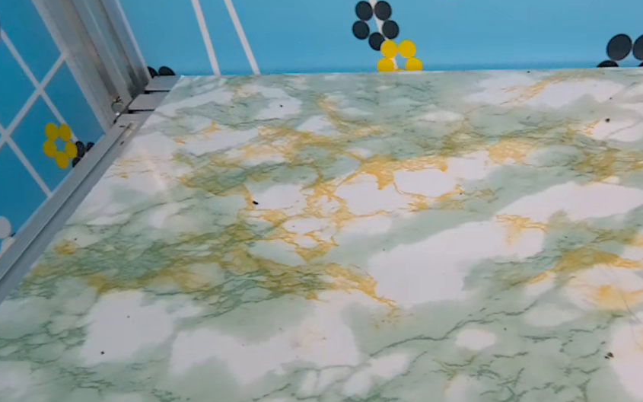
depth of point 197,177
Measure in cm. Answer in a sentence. The distance from the camera to point 197,177 comes out to 34.9 centimeters.
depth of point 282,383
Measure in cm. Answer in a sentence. The distance from the camera to point 282,383 comes out to 22.0 centimeters.
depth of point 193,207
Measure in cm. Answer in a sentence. The distance from the camera to point 193,207 comes out to 32.6 centimeters.
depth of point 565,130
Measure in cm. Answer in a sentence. The distance from the camera to point 565,130 comes out to 31.8 centimeters.
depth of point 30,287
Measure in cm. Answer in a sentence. The distance from the camera to point 30,287 comes out to 30.0 centimeters.
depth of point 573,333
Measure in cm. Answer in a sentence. The distance from the camera to point 573,333 comes out to 20.6 centimeters.
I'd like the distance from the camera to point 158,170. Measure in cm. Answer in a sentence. In this image, the depth of point 158,170 is roughly 36.2 centimeters.
